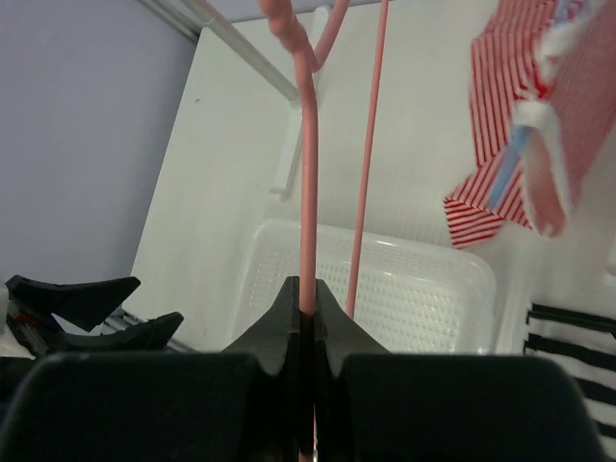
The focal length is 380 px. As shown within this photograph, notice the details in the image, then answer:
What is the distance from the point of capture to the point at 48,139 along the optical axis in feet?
2.389

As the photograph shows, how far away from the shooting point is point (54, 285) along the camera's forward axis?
0.385 m

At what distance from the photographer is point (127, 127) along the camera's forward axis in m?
0.853

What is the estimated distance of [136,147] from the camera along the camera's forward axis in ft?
2.880

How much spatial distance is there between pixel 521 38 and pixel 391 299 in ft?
1.333

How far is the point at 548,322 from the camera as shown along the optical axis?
1.471 ft

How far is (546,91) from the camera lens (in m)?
0.189

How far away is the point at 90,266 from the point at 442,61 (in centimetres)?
82.7

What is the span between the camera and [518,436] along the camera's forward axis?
0.097 feet

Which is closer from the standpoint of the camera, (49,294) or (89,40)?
(49,294)

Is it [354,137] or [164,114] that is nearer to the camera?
[354,137]

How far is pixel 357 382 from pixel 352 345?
0.048 m

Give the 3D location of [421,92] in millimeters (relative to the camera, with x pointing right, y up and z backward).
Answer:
(171, 222, -586)

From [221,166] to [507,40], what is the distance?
0.547m

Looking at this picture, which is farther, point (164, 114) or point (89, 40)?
point (164, 114)

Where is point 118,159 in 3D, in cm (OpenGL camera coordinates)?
(-43.9, 17.3, -85.2)

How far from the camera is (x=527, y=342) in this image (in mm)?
456

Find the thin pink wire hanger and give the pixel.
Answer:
(307, 192)
